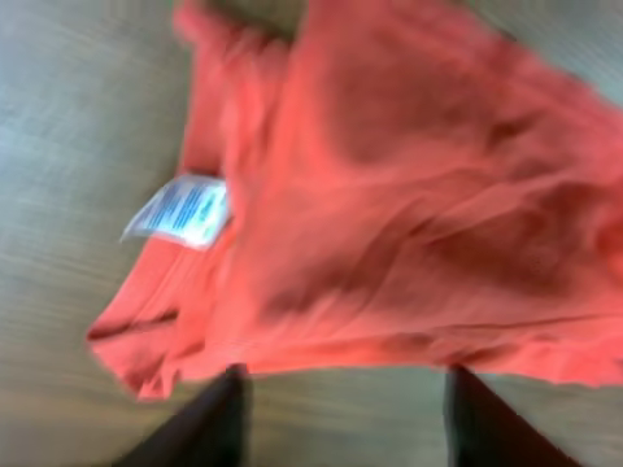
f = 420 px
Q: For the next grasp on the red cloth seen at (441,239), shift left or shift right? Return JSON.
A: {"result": "right"}
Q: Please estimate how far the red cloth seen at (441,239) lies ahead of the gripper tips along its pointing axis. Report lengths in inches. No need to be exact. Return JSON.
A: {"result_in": 4}
